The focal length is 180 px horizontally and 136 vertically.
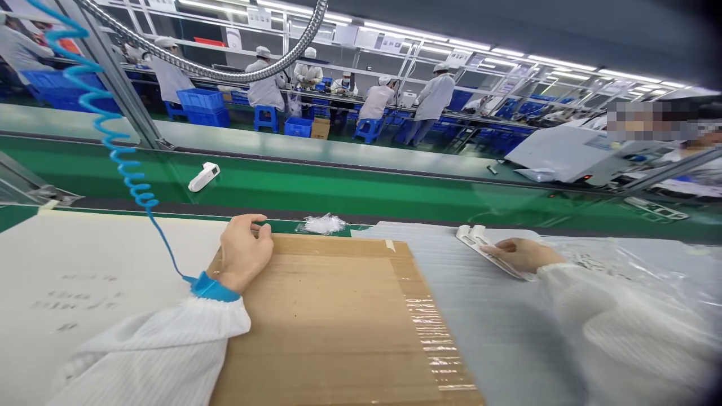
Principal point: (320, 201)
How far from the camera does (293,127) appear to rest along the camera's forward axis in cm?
280.1

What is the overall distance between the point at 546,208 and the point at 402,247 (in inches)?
51.25

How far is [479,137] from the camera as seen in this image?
16.290 feet

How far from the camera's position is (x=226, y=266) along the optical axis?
227 millimetres

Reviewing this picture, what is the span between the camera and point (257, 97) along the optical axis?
2.70m

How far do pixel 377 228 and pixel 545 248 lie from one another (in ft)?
0.96

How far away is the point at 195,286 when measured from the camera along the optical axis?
0.658ft

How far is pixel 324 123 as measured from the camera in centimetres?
258.5

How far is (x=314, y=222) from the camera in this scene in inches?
14.10

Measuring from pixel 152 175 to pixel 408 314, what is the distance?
3.064 ft

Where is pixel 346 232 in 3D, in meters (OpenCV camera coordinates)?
(0.057, 0.089, 0.382)

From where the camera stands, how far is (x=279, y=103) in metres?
2.76

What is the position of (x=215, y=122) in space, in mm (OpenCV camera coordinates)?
(-1670, -1666, 2818)

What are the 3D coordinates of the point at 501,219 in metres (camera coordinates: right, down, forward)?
(1.270, 0.170, 1.230)

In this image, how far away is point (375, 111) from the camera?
286.4 centimetres
